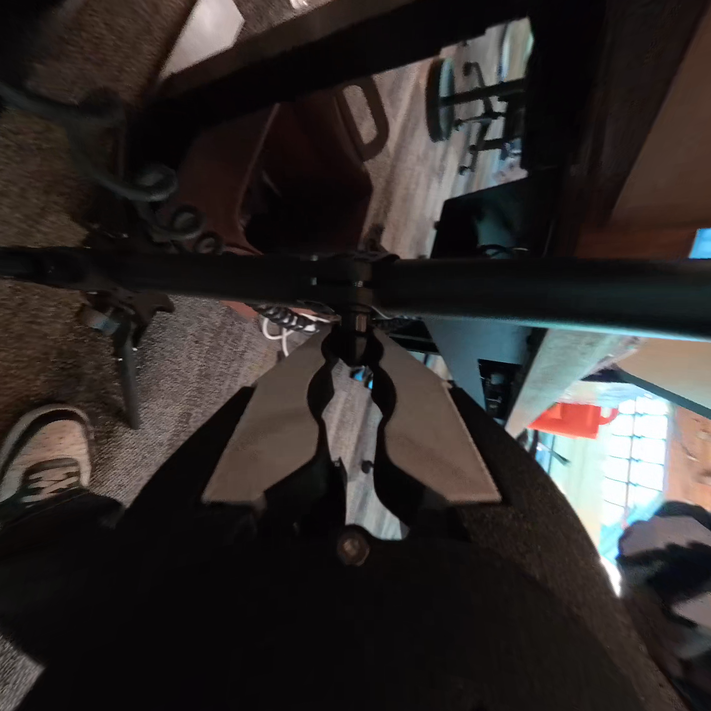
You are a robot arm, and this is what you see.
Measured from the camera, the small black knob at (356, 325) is 4.8 in away.
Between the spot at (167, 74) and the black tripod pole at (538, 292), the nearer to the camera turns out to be the black tripod pole at (538, 292).
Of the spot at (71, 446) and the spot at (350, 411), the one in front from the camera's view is the spot at (71, 446).
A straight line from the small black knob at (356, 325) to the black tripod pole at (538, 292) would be 2.6 in long.
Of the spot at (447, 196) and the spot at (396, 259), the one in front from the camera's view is the spot at (396, 259).
